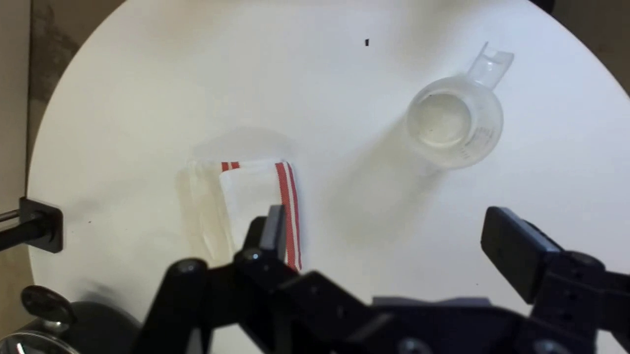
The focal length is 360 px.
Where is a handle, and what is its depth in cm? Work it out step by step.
Position in the image: (47, 305)
Endpoints: (21, 293), (75, 316)
Span in pixels = sqrt((75 - 21)**2 + (316 - 293)**2) = 59 px
Real span ~ 8.4 cm
Distance = focal length * real span / span in pixels = 360 * 8.4 / 59 = 51.3 cm
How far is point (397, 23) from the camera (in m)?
0.40
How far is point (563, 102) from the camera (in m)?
0.37
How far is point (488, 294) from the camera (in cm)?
43.2
